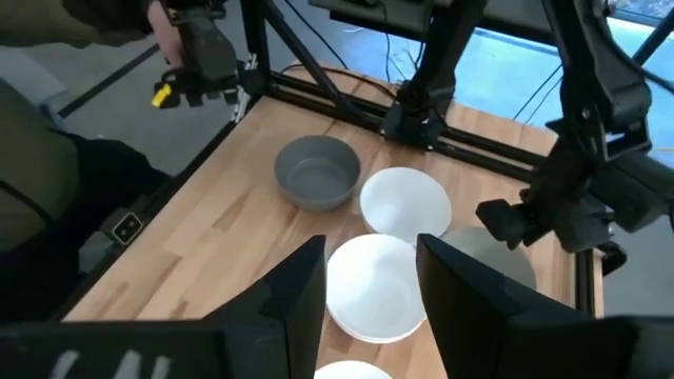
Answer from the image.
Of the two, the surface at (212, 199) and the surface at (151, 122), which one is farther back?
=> The surface at (151, 122)
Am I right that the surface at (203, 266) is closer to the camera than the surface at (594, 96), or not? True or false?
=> False
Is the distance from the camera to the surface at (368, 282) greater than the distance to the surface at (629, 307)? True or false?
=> False
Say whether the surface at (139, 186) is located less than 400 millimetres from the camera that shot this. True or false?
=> False
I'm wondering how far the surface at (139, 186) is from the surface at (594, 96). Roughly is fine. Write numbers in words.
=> One thousand four millimetres
